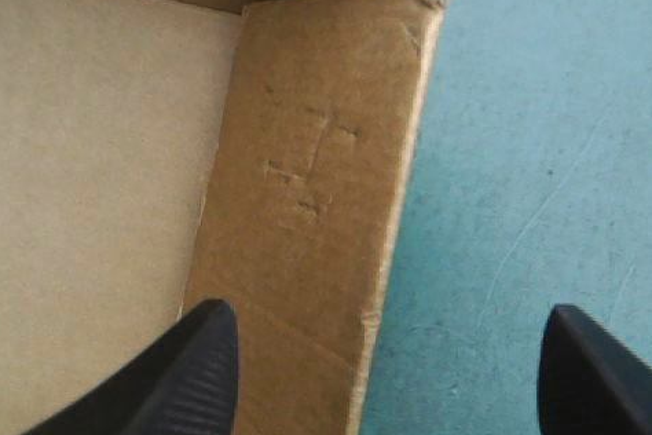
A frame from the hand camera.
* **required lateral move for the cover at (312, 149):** left
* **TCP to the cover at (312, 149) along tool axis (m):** 0.07
